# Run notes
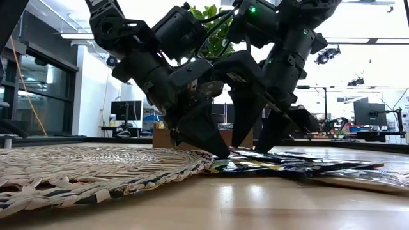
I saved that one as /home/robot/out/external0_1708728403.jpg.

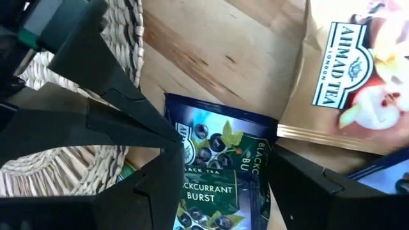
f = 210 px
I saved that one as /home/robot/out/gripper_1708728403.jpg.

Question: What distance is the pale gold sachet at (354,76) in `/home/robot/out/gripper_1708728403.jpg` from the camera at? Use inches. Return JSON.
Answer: {"value_in": 3.2}

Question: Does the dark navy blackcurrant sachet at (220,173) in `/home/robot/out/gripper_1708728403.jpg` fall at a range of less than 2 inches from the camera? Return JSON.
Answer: {"value": false}

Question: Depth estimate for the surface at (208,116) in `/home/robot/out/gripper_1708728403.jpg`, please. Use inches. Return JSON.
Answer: {"value_in": 4.4}

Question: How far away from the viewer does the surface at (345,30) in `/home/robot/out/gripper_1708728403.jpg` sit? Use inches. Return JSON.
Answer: {"value_in": 3.2}

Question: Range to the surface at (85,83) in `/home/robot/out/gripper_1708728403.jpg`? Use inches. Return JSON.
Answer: {"value_in": 3.3}

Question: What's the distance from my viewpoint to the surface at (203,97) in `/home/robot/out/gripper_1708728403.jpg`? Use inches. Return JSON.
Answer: {"value_in": 4.5}

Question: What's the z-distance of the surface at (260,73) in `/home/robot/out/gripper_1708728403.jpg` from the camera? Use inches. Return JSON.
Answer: {"value_in": 3.9}

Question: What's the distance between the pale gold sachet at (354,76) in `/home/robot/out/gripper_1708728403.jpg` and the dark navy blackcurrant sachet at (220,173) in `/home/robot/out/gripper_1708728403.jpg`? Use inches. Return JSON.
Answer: {"value_in": 3.0}

